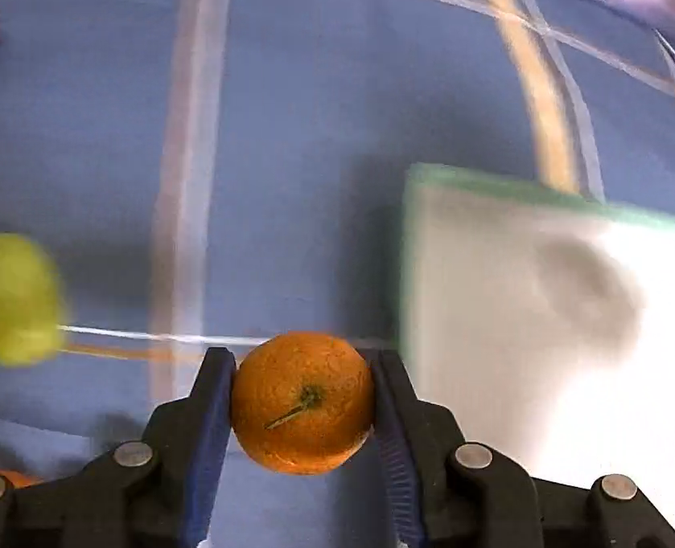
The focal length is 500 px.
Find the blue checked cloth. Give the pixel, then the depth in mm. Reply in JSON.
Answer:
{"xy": [289, 84], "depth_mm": 230}

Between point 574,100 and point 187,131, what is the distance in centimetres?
25.2

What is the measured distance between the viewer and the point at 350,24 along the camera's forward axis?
253 millimetres

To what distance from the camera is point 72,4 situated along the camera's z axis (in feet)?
0.67

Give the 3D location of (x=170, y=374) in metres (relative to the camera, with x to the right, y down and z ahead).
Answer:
(-0.063, 0.039, 0.180)

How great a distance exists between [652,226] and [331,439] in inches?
10.57

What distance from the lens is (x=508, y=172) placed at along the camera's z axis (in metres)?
0.26

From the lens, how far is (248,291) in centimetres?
19.8

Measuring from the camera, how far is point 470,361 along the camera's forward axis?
0.22 metres

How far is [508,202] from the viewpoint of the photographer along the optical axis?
23.8 centimetres

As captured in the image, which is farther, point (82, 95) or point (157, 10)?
point (157, 10)

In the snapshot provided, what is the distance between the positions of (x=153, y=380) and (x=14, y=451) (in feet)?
0.21

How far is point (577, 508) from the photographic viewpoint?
71mm

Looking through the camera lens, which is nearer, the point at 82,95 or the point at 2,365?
the point at 2,365

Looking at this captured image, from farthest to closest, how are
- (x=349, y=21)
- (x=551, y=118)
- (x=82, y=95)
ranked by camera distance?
(x=551, y=118) → (x=349, y=21) → (x=82, y=95)

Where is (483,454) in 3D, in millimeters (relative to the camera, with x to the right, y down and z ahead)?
(25, 31, 78)

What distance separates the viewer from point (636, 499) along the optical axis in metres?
0.07

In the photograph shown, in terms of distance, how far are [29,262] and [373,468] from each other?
6.09 inches
